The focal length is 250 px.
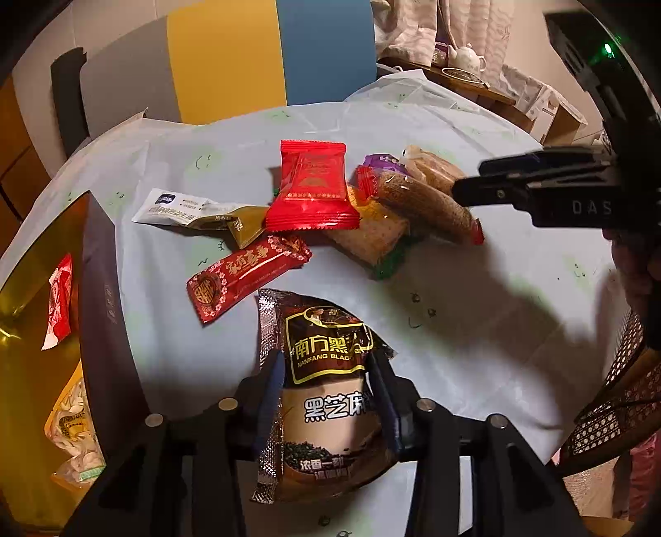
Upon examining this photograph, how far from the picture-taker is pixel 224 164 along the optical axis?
241 millimetres

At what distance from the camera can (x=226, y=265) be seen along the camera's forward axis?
0.15 metres

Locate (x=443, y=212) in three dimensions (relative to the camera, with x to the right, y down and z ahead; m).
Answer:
(0.094, -0.060, 0.179)

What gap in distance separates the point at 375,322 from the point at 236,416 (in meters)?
0.10

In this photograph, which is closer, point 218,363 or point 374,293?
point 218,363

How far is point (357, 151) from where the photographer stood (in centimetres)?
26.5

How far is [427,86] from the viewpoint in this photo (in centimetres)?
56.3

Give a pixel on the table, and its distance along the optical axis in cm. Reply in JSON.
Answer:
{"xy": [475, 330], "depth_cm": 15.1}

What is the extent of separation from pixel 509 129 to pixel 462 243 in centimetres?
55.2

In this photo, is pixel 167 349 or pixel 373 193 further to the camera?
pixel 373 193

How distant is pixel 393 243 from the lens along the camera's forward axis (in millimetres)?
172

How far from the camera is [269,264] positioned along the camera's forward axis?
15.5 centimetres

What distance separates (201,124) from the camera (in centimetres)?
67.4

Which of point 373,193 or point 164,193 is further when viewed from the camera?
point 164,193

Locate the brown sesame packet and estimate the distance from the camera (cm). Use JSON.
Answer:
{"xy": [326, 371], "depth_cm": 10.8}

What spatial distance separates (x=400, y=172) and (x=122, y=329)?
0.804 feet

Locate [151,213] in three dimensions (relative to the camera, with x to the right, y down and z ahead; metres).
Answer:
(-0.168, -0.073, 0.197)

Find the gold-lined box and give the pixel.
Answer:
[99,289]

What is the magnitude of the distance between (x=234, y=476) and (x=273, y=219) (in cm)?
14.5

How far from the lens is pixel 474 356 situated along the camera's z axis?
142 mm
